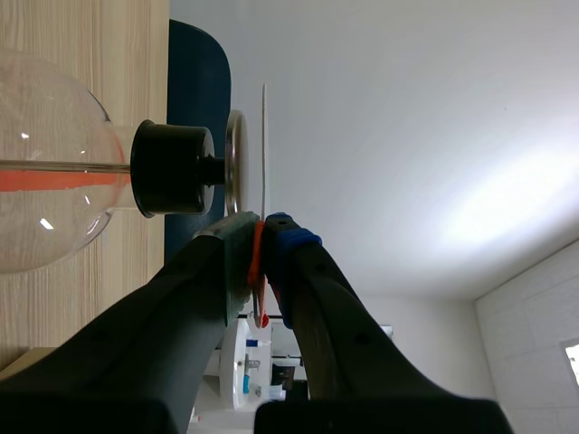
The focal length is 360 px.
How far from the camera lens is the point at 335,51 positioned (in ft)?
3.233

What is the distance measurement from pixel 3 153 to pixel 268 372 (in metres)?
2.439

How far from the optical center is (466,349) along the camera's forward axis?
2438mm

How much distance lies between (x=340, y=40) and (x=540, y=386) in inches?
84.40

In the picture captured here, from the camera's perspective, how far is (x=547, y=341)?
1.910m

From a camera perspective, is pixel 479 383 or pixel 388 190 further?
pixel 479 383

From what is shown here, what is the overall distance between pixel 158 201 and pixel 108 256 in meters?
0.268

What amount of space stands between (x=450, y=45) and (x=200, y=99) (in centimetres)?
74.2

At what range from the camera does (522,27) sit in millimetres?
910

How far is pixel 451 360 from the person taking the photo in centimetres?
240.7

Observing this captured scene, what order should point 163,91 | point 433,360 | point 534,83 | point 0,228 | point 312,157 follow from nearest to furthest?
point 0,228, point 163,91, point 534,83, point 312,157, point 433,360

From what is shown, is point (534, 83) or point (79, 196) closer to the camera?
point (79, 196)

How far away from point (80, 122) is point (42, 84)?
0.021 meters

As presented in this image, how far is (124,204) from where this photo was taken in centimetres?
13.8

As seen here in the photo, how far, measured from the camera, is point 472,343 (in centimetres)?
245.8

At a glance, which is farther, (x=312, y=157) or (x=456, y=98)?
(x=312, y=157)

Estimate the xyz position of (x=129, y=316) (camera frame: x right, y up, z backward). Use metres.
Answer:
(-0.031, -0.019, -0.067)

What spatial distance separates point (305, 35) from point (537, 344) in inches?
82.44

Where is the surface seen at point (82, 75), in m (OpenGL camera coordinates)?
(-0.181, 0.119, -0.299)

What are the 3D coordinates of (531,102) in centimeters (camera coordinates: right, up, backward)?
(74.7, 35.4, -110.2)

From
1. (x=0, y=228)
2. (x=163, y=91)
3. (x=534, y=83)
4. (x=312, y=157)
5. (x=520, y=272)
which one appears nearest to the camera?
(x=0, y=228)

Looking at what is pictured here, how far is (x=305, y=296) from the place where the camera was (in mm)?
85

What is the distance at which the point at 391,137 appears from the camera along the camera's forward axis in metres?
1.253
